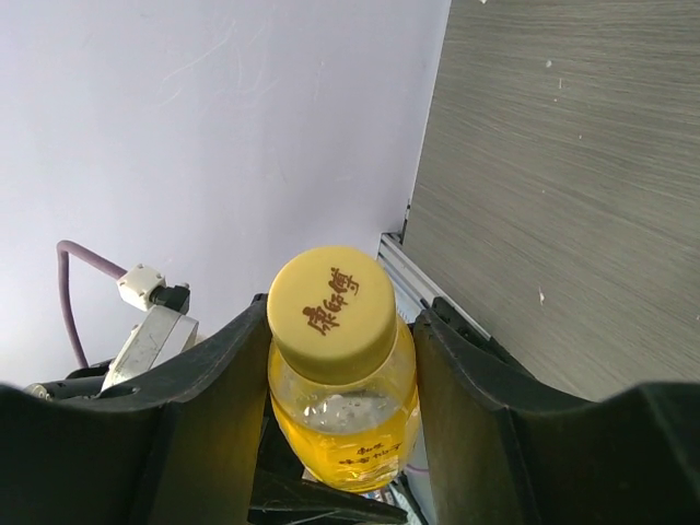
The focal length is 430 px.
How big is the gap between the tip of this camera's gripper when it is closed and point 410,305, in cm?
66.0

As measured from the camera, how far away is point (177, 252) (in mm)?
731

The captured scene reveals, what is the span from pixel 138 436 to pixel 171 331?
174 mm

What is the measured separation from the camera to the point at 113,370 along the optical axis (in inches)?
7.82

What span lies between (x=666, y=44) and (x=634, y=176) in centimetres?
11.4

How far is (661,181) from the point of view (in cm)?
38.4

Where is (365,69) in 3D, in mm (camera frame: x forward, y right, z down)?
(702, 23, -317)

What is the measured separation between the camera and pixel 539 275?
520mm

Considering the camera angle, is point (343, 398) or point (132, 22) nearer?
point (343, 398)

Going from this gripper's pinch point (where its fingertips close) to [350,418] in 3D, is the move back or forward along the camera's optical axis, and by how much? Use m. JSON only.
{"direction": "back", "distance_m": 0.024}

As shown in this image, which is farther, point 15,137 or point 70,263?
point 70,263

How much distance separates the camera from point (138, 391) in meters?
0.073

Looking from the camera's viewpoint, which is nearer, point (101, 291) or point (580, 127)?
point (580, 127)

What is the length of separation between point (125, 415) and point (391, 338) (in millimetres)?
78

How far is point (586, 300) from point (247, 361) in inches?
17.88

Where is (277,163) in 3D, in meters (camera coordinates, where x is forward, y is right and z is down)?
(0.723, -0.126, -0.166)

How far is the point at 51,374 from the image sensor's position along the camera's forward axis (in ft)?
2.455

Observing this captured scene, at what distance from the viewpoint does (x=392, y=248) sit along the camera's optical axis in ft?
2.784

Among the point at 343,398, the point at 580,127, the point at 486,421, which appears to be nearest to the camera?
the point at 486,421

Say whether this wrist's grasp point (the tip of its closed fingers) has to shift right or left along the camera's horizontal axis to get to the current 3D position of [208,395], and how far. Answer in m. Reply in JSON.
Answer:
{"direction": "left", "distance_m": 0.024}

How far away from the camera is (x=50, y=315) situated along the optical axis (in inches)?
27.42

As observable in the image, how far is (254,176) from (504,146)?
398mm

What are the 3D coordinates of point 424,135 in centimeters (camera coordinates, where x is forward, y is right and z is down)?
(73.7, 12.6, -21.9)

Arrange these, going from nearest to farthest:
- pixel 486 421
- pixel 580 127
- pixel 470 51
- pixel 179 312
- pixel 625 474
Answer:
pixel 625 474 → pixel 486 421 → pixel 179 312 → pixel 580 127 → pixel 470 51

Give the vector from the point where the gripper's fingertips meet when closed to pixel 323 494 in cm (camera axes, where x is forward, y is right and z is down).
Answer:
(8.2, -1.3, 10.9)

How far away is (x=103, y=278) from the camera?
0.700 meters

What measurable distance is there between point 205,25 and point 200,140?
159 millimetres
